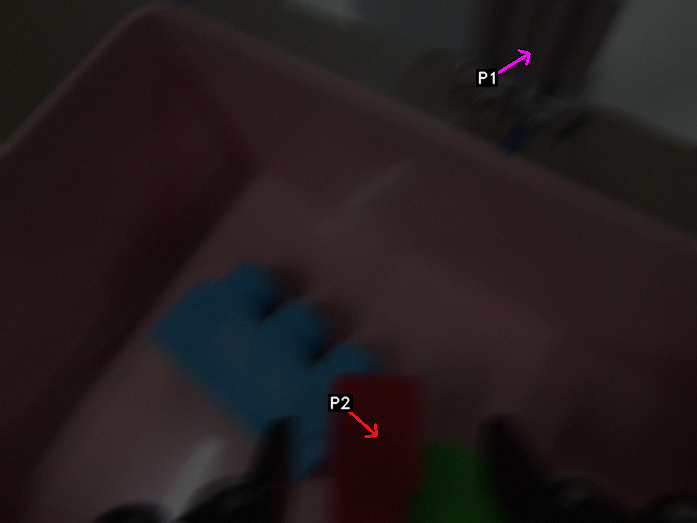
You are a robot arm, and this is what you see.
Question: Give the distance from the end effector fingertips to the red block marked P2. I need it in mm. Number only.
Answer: 9

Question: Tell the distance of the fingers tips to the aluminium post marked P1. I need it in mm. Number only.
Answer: 195

